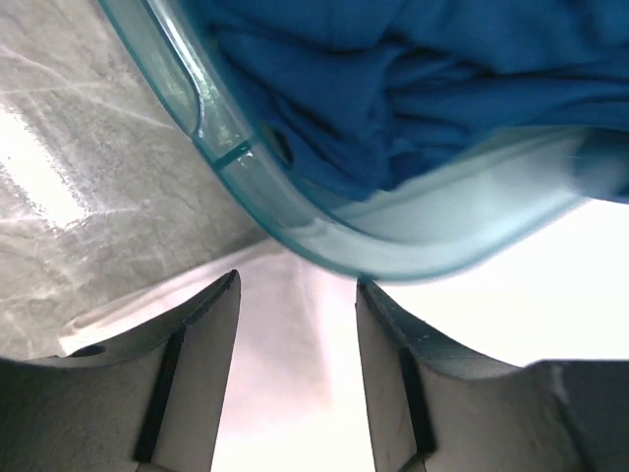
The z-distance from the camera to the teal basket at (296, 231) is 11.6 cm.
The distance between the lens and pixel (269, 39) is 14.6 cm.
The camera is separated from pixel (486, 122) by 16.4 cm.
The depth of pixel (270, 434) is 23.5 cm.
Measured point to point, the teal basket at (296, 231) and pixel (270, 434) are 17.2 cm apart.
